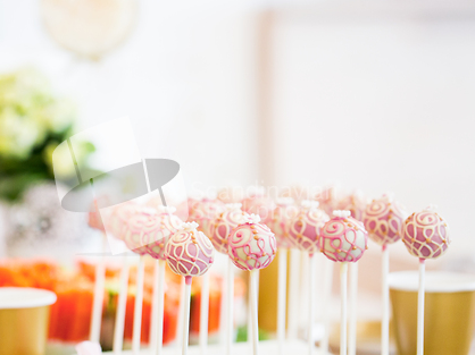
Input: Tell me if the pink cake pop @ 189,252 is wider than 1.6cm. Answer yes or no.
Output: Yes.
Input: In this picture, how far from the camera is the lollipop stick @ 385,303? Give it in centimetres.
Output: 80.4
